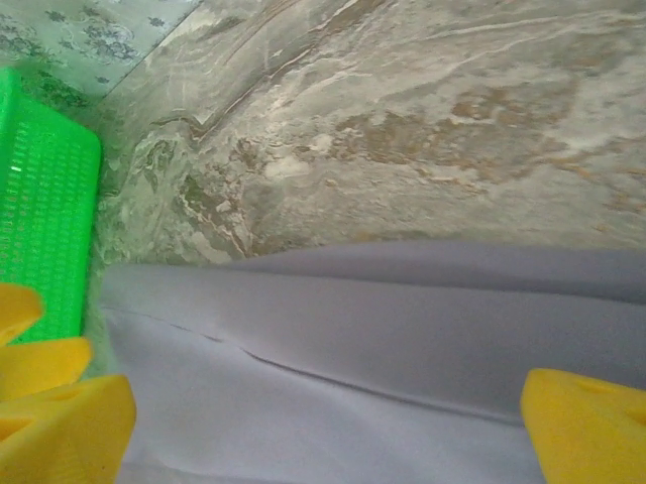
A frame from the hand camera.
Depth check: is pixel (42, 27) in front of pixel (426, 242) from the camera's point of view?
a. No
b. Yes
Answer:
a.
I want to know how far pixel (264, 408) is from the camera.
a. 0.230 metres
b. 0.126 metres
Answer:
a.
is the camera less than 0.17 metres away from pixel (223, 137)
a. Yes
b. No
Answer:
b.
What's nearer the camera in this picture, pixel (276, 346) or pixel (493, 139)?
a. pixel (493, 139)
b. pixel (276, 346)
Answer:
a.
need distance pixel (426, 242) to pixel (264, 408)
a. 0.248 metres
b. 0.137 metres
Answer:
b.
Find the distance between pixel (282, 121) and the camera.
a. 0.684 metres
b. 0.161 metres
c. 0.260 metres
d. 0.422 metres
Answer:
c.
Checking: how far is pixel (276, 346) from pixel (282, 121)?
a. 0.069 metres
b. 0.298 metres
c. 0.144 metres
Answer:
c.
